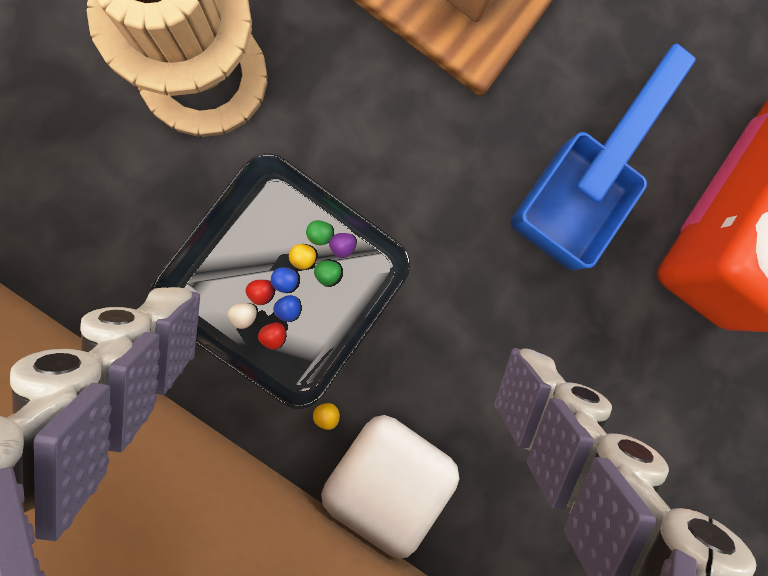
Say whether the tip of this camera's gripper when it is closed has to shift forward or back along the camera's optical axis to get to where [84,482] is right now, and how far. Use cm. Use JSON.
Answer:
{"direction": "back", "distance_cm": 5.7}

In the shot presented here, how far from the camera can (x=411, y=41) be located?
0.41m

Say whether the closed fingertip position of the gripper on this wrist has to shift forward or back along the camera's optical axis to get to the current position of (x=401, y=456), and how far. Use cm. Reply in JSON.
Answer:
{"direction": "forward", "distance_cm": 22.2}

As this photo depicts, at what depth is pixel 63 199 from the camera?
38.6 cm

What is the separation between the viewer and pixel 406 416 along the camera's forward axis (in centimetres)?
40.6

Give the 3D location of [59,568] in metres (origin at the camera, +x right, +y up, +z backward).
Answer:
(-0.118, -0.102, -0.174)

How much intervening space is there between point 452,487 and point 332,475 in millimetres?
95

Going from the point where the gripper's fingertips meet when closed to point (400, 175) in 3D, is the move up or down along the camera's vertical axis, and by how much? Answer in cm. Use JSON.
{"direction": "up", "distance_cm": 12.1}

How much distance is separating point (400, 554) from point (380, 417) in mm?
104

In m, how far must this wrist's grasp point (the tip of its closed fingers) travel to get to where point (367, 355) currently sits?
0.26

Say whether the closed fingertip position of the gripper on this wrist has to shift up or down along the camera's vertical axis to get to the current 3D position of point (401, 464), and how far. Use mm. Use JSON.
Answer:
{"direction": "down", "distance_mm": 113}

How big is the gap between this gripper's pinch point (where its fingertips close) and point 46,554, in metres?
0.14

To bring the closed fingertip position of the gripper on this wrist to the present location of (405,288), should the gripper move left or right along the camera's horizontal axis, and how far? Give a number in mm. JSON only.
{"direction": "right", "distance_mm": 27}

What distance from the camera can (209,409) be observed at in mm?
390

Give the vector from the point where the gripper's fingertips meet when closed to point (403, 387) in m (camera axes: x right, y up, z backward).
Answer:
(0.025, -0.062, -0.260)

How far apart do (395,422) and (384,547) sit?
0.310 ft

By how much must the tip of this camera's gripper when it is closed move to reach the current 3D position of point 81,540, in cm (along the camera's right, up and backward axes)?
(-11.3, -7.8, -4.4)

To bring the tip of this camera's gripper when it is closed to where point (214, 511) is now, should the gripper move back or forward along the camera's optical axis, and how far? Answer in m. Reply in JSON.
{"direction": "forward", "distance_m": 0.127}

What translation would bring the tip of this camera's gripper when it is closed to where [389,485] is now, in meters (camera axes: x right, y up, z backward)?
(0.013, -0.129, -0.220)

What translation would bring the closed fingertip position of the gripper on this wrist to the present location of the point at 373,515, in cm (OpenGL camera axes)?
(0.0, -15.1, -21.8)
